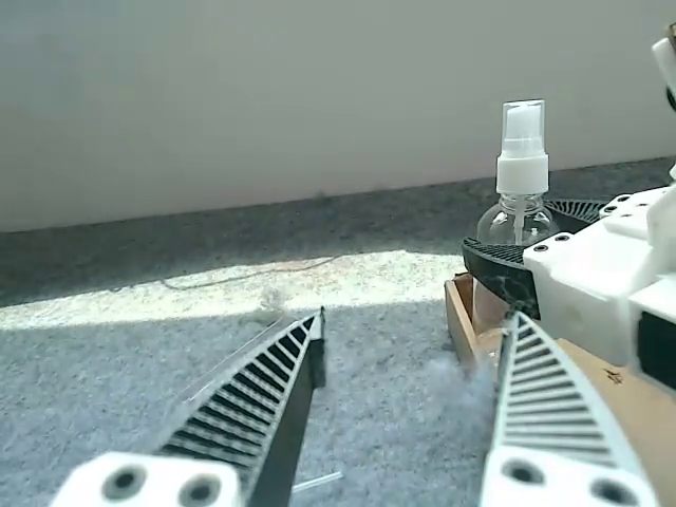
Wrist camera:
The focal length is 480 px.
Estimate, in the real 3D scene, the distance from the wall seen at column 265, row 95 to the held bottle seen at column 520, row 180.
The Euclidean distance from the wall seen at column 265, row 95 to the held bottle seen at column 520, row 180 measures 28.0 cm.

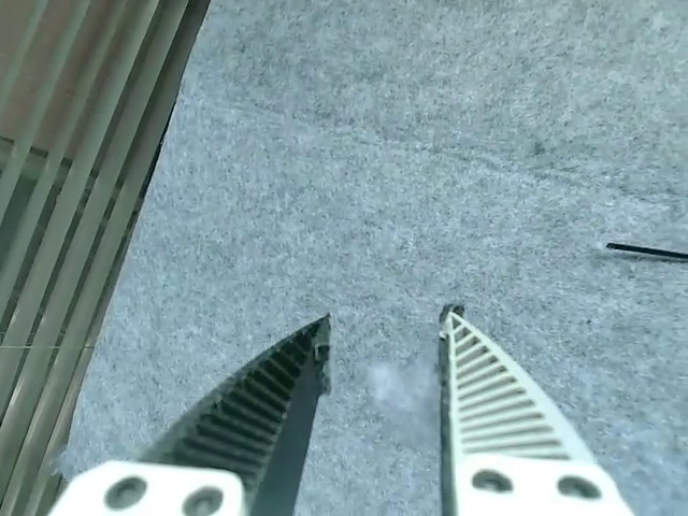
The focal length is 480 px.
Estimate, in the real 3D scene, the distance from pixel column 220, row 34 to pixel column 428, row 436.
The Euclidean distance from pixel column 220, row 34 to pixel column 428, row 436 measures 29.8 cm.

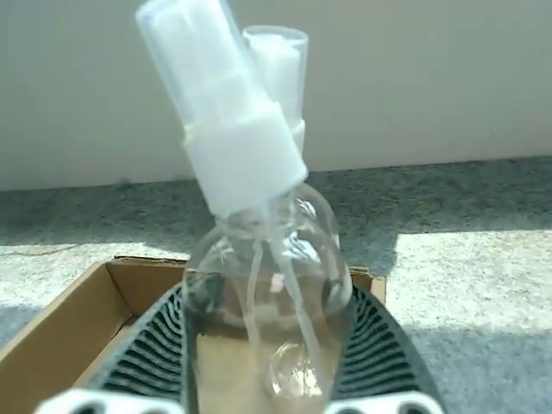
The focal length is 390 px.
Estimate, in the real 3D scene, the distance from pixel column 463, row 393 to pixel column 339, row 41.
The Euclidean distance from pixel column 463, row 393 to pixel column 339, row 41 measures 25.5 cm.

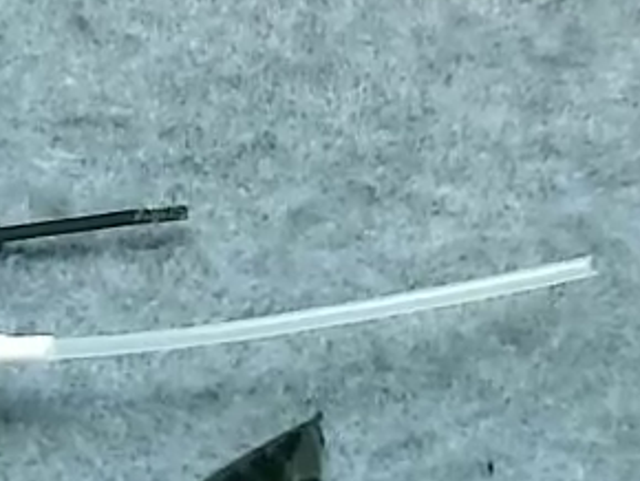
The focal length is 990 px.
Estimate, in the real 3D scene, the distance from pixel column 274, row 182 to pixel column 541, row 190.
The Euclidean distance from pixel column 274, row 182 to pixel column 541, row 190 measures 4.2 cm.

